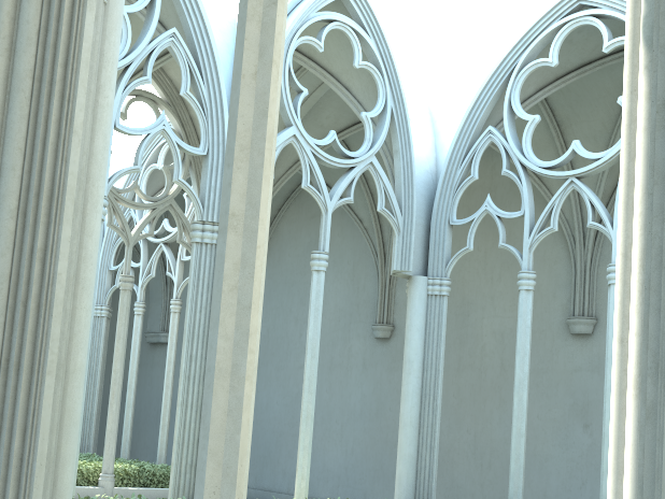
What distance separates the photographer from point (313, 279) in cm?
1229

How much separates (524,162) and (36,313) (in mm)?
9651

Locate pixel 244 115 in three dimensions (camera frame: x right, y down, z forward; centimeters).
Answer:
(-31, -47, 341)

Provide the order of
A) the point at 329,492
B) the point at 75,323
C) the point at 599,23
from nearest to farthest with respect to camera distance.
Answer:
the point at 75,323
the point at 599,23
the point at 329,492

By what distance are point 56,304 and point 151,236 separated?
472 inches

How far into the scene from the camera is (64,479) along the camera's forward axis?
4.46 meters

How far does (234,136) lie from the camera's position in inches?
134

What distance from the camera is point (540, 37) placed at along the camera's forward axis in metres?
13.2

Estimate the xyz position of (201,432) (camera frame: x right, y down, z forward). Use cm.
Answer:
(-45, 63, 323)

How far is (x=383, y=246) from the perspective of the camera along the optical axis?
2010 cm

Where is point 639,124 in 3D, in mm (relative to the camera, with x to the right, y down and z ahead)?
(687, -279, 2211)

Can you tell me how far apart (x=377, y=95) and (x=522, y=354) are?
167 inches

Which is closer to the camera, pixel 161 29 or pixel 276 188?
pixel 161 29

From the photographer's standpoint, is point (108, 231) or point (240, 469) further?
point (108, 231)

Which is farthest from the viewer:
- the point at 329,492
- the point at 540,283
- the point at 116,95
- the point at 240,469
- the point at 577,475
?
the point at 329,492

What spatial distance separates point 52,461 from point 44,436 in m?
0.17

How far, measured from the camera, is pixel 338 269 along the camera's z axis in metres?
21.3

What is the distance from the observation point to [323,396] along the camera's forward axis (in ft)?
68.5

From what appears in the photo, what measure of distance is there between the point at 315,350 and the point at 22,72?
7.99 metres

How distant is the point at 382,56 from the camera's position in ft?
43.9

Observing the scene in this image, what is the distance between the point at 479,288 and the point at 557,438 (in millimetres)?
3293

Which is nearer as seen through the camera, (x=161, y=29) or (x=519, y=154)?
(x=161, y=29)

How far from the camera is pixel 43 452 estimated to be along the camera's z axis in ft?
13.7
